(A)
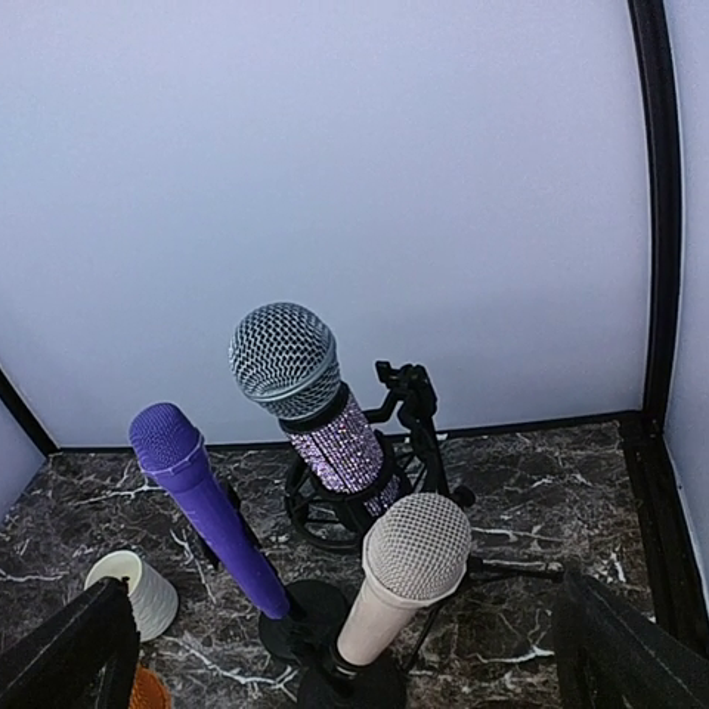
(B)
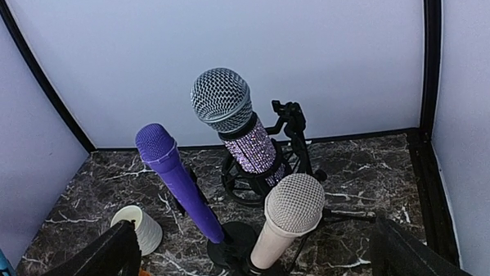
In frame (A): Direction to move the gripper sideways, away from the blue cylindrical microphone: right.
